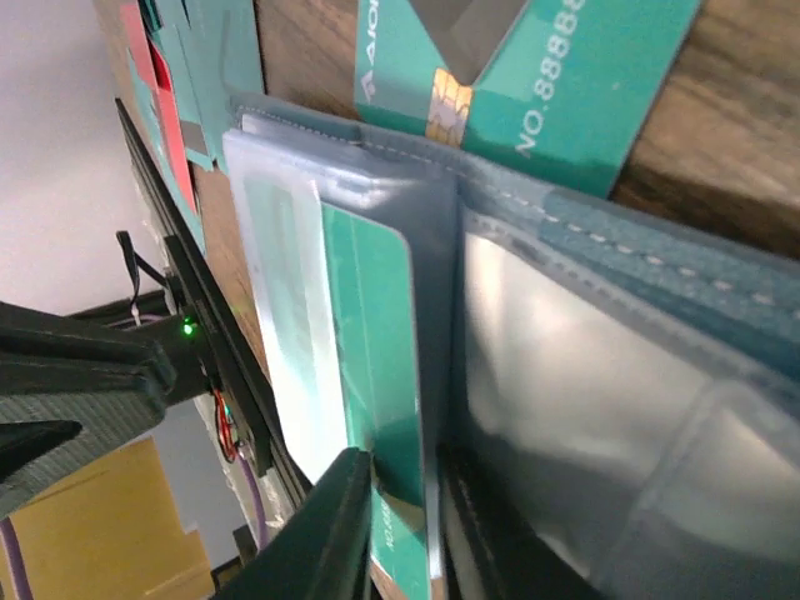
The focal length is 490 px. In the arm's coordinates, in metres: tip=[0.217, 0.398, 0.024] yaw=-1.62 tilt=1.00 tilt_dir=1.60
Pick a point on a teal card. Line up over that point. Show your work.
Teal card: pixel (556, 106)
Going straight down, the gripper lands at: (405, 476)
Offset right in the image ≈ 0.018 m
Offset up in the image ≈ 0.069 m
Image right, in the arm's axes = (cos(yaw), sin(yaw)) = (cos(-1.62), sin(-1.62)) = (-0.049, -0.999)
Image up, in the arm's axes = (-sin(yaw), cos(yaw)) = (0.999, -0.049)
Move = offset right × image right + offset up × image up = 0.018 × (-0.049, -0.999) + 0.069 × (0.999, -0.049) = (0.068, -0.021) m
Target = tip + move = (0.217, 0.398) + (0.068, -0.021) = (0.285, 0.377) m
Distance to move = √(0.068² + (-0.021)²) = 0.071 m
Lined up to begin with (within 0.02 m)? 0.071 ≥ 0.02, so no
